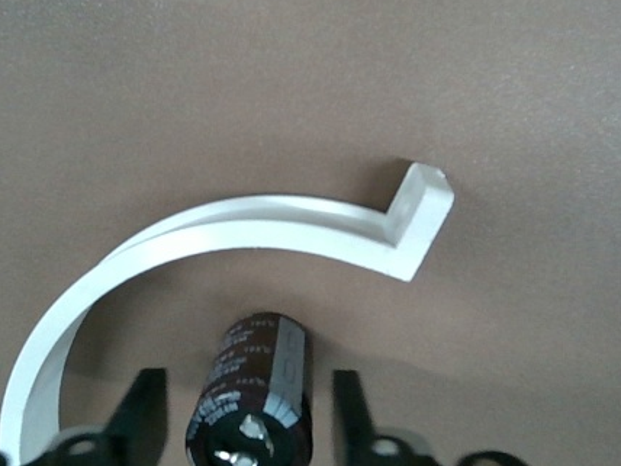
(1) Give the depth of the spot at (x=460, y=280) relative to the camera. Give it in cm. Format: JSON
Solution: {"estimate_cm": 16.2}
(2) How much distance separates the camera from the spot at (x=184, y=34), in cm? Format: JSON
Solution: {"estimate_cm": 14.5}
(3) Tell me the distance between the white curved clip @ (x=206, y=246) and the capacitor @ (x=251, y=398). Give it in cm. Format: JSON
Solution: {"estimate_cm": 3.7}
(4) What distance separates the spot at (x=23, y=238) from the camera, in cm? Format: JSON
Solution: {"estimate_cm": 16.2}
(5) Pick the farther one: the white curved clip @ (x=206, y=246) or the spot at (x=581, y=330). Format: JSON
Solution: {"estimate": "spot at (x=581, y=330)"}
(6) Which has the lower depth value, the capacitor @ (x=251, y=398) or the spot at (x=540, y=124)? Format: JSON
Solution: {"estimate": "capacitor @ (x=251, y=398)"}
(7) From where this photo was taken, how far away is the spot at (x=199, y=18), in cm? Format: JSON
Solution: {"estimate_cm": 14.4}
